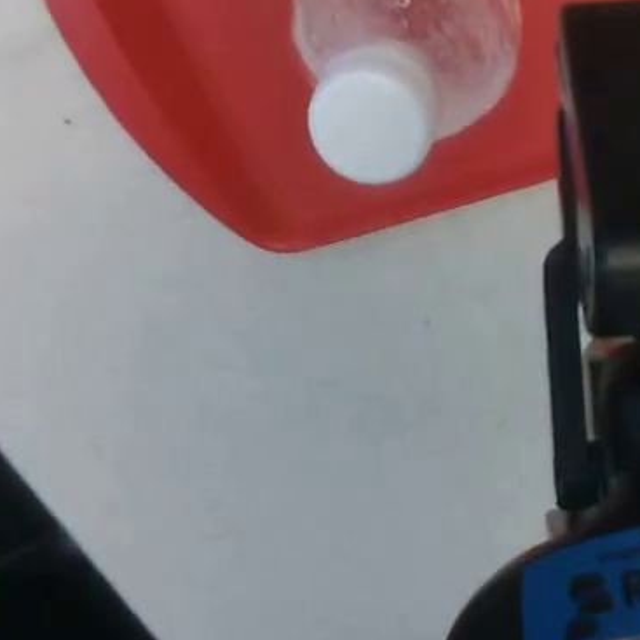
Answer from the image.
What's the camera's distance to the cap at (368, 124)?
26 centimeters
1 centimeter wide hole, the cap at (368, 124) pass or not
no
